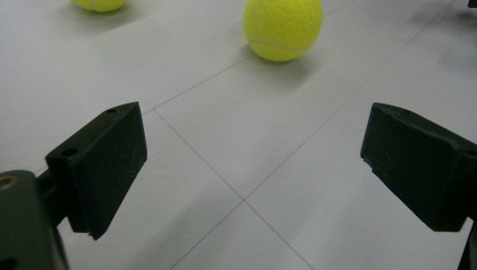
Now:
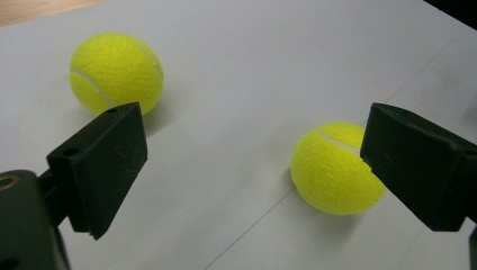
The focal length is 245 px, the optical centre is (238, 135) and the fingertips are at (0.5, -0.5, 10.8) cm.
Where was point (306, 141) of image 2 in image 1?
[255, 3]
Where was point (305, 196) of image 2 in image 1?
[256, 48]
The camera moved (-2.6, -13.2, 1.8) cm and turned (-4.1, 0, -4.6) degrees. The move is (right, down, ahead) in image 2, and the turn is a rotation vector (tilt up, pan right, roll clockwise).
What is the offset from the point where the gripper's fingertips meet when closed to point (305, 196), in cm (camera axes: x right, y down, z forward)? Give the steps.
Match in image 1: (256, 48)
Lens distortion: small
With the camera's turn undone = (256, 48) rotated by (4.1, 0, 4.6) degrees = (264, 30)
Disparity in y = 30 − 196 = -166 px
Pixels from centre = 30 − 135 = -105 px
Depth = (focal length × move down − pixels from centre × move ahead) / disparity = (245 × (-13.2) − (-105) × 1.8) / (-166) = (-3234 − (-189)) / (-166) = -3045 / (-166) = 18.3 cm
Right of the camera = (x − centre x) × depth / focal length = (305 − 238) × 18.3 / 245 = 5.0 cm
Down from the camera = (y − centre y) × depth / focal length = (196 − 135) × 18.3 / 245 = 4.6 cm
From the fingertips = (right, down, depth) − fingertips = (5.0, 4.6, 18.3) − (0.5, -0.5, 10.8) = (4.5, 5.1, 7.5) cm
Between the fingers? no
